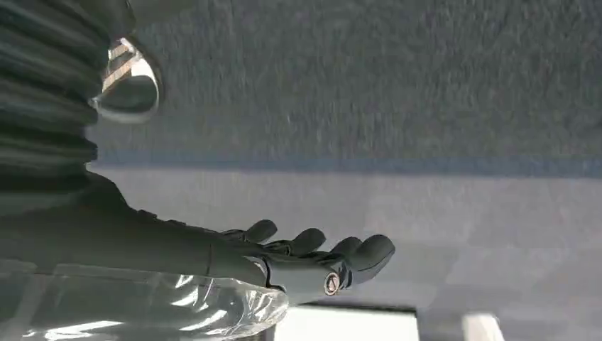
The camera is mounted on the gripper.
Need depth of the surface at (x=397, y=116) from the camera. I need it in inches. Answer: 40.2 inches.
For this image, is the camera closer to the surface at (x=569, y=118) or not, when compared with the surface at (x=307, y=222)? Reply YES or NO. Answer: YES.
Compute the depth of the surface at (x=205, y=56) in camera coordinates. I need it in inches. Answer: 36.6 inches.
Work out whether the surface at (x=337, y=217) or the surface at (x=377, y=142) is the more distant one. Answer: The surface at (x=337, y=217).
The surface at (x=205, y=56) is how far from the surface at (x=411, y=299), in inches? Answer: 72.8 inches.
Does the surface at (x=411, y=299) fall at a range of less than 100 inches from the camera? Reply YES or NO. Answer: YES.
